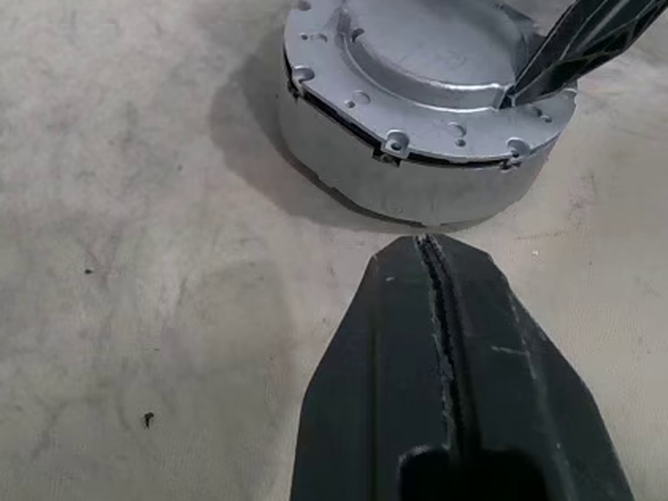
Seen from the camera, point 202,187 lies further off than point 181,489 by about 2.0 inches.
For point 424,32 versus point 237,403, closer to the camera is point 237,403.
The image puts the round grey housing located at 403,162 at a depth of 6.7 inches.
Looking through the camera, point 637,159 is about 8.9 inches away.
